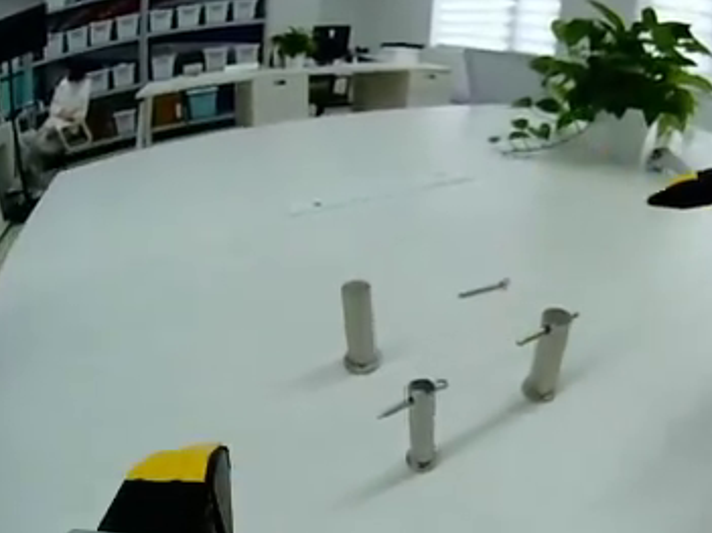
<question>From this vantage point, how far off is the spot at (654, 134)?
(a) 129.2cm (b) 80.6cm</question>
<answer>b</answer>
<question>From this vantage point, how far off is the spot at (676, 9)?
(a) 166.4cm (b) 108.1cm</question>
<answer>a</answer>
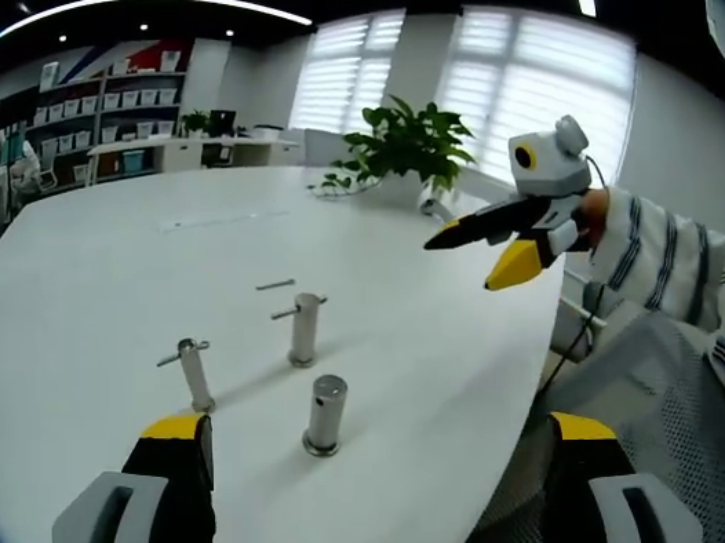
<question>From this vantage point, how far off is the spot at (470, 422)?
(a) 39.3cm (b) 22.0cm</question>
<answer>b</answer>
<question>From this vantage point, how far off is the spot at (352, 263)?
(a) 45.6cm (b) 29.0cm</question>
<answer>a</answer>
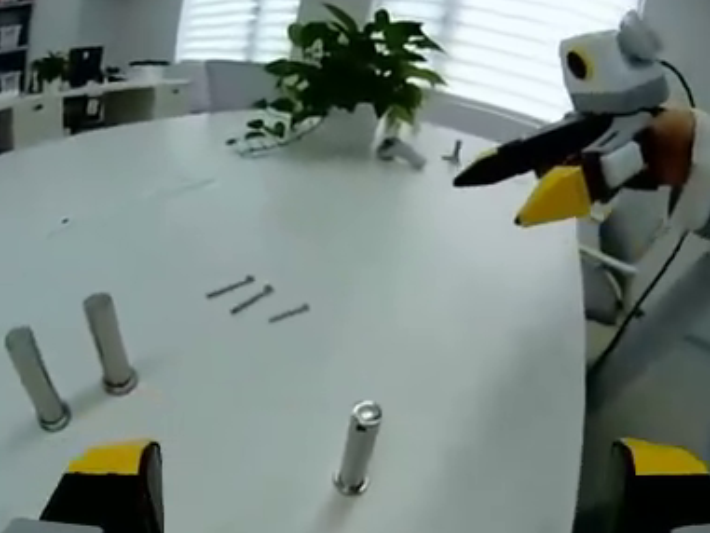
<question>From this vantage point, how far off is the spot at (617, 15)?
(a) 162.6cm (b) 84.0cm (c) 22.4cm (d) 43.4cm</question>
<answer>a</answer>
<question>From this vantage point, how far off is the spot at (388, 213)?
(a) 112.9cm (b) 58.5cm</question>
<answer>b</answer>
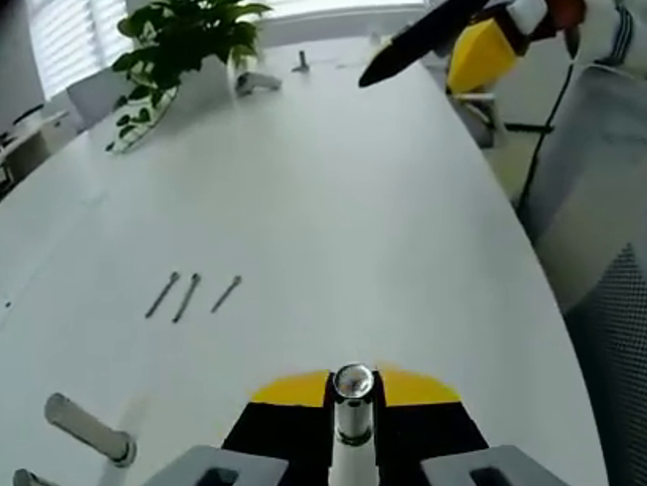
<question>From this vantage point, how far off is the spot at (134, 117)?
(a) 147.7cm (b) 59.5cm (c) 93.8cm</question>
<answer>b</answer>
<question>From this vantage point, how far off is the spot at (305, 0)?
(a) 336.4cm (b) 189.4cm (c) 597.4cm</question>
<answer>b</answer>
